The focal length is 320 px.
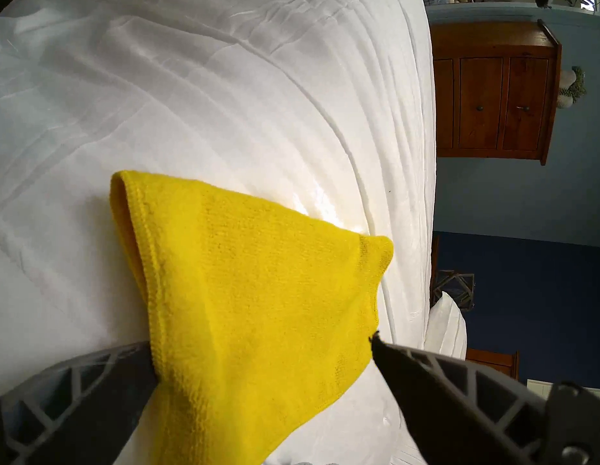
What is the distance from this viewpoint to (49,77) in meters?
0.166

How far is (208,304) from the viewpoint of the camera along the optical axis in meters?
0.124

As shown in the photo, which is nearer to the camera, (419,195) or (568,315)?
(419,195)

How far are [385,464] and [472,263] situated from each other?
79.77 inches

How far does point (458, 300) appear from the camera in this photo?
6.378 feet

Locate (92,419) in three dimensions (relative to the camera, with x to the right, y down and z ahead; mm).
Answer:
(-48, 44, 61)

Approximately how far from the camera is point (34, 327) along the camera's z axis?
0.299ft

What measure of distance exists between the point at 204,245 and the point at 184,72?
0.126m

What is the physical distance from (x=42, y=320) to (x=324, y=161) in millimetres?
201

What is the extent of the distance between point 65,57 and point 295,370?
0.865ft

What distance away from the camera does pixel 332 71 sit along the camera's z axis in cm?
25.9

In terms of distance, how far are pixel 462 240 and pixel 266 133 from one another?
2.764 meters

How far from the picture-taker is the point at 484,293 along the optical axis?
2.199 metres

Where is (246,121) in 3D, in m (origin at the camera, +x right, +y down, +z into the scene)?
(-0.031, -0.068, 0.191)

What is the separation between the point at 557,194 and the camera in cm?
205.0

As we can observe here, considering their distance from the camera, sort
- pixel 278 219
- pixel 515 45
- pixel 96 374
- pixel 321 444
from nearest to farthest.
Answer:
pixel 96 374, pixel 278 219, pixel 321 444, pixel 515 45

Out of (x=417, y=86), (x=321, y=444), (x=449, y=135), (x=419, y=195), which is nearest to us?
(x=321, y=444)

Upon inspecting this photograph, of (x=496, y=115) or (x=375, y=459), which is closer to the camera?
(x=375, y=459)

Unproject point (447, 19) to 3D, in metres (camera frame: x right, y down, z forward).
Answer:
(0.825, -1.185, 1.649)

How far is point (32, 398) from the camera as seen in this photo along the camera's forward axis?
5.4 cm

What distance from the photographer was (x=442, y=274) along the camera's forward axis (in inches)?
81.25

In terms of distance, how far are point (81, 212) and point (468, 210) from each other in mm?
2729

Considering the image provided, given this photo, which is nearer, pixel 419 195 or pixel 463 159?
pixel 419 195
